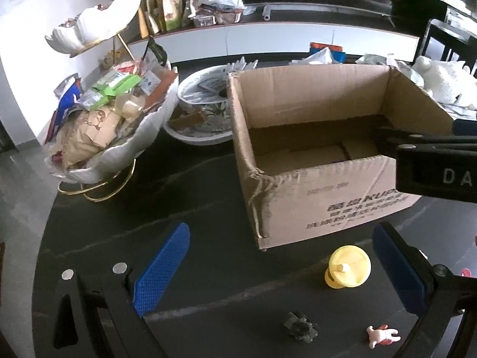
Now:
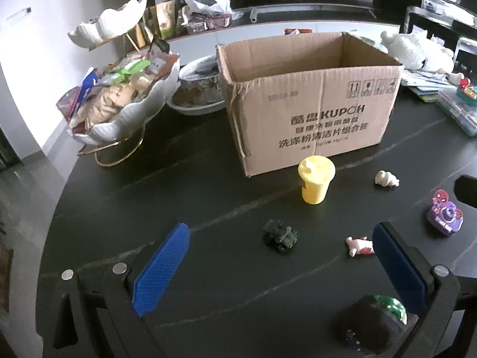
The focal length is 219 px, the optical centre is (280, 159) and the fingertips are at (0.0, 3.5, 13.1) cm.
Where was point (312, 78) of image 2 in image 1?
[370, 167]
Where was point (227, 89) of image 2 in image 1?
[247, 182]
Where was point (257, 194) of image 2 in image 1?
[272, 270]
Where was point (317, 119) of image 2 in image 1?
[358, 203]
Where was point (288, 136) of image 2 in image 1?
[319, 219]
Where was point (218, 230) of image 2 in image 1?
[227, 313]
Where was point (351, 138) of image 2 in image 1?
[386, 209]
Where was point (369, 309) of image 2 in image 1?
out of view
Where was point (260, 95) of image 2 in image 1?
[296, 191]
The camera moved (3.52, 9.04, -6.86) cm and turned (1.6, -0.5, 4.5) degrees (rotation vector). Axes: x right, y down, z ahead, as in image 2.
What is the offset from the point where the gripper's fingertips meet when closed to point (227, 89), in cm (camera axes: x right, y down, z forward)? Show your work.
In image 1: (247, 182)
Lens distortion: small
Corrected for the turn = (247, 182) rotated by (-1.6, 0.5, -4.5) degrees = (251, 191)
Disparity in y = 191 − 89 = 102 px
Pixels from centre = 191 − 159 = 32 px
Depth = (focal length × move down − pixels from centre × move ahead) / disparity = (219 × 9.04 − 32 × (-6.86)) / 102 = (1979.76 − (-219.52)) / 102 = 2199.28 / 102 = 21.6 cm
Right of the camera ≈ -5.5 cm
Down from the camera ≈ -7.3 cm
Offset = (right, down, depth) − fingertips = (-5.5, -7.3, 21.6) − (0.0, 3.5, 13.1) = (-5.5, -10.8, 8.5) cm
Between the fingers? no
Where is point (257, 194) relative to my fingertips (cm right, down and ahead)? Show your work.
In image 1: (272, 270)
Lens distortion: too large to triangulate
Depth ≈ 29.4 cm
Right of the camera = (x − centre x) × depth / focal length = (257 − 280) × 29.4 / 219 = -3.1 cm
Down from the camera = (y − centre y) × depth / focal length = (194 − 159) × 29.4 / 219 = 4.7 cm
Offset = (right, down, depth) − fingertips = (-3.1, 4.7, 29.4) − (0.0, 3.5, 13.1) = (-3.1, 1.2, 16.3) cm
Between the fingers? no
